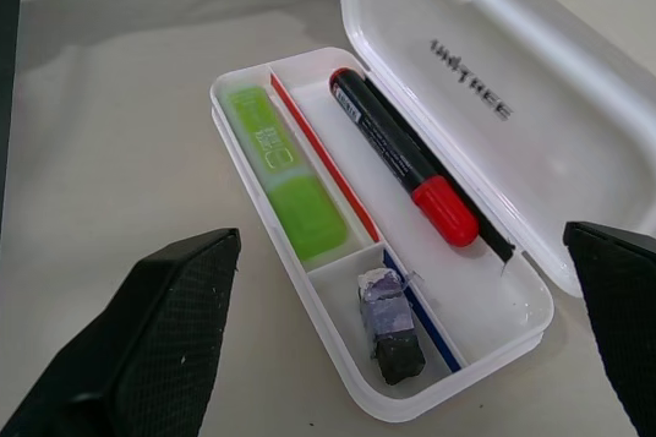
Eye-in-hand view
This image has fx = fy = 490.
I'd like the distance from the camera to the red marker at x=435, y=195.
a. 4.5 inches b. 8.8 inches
b. 8.8 inches
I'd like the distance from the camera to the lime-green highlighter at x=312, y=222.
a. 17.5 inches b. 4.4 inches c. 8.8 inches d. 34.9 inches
c. 8.8 inches
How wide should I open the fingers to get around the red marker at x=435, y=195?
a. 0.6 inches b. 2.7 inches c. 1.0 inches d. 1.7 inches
a. 0.6 inches
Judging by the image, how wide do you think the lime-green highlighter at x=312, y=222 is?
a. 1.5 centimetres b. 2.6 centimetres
b. 2.6 centimetres
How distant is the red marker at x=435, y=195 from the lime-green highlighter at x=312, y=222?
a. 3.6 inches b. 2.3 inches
b. 2.3 inches
